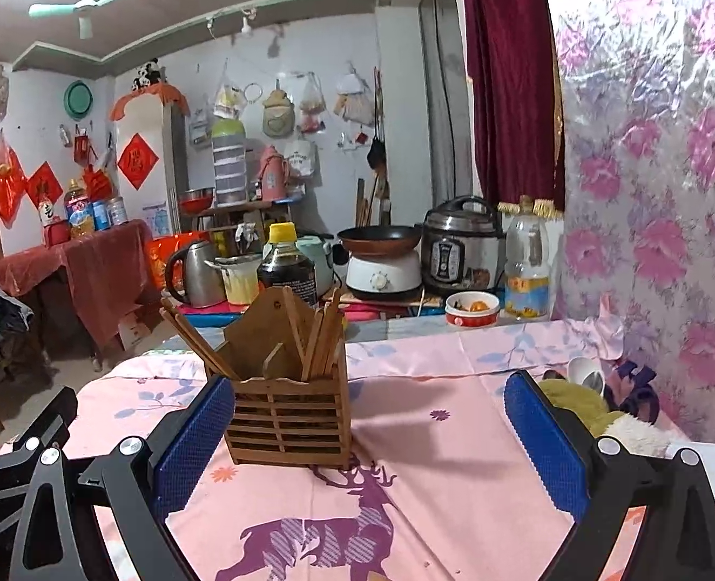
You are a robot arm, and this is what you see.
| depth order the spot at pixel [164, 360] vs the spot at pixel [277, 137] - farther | The spot at pixel [277, 137] |
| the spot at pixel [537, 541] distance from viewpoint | 192 mm |
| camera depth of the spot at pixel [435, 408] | 428 mm |
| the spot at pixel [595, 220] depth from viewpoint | 509 mm |
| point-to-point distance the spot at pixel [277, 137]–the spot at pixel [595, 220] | 2284 mm |
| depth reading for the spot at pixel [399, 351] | 600 mm |
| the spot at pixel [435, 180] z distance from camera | 2197 mm |
